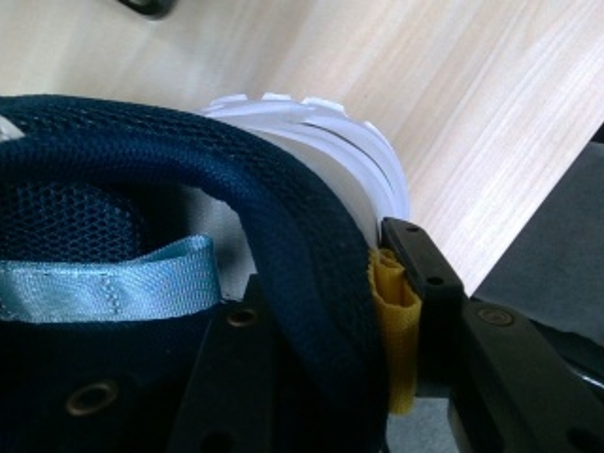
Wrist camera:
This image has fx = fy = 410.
- distance from camera to the surface at [582, 76]: 24.5 cm
- the surface at [521, 367] ↔ the surface at [302, 199] distance: 4.6 cm
- the surface at [272, 157] / the surface at [472, 68] distance: 21.0 cm
- the surface at [302, 199] camera range: 8.0 cm
- range to the surface at [563, 229]: 35.6 cm
- the surface at [472, 68] camera range: 24.3 cm
- depth to the surface at [448, 208]: 26.6 cm
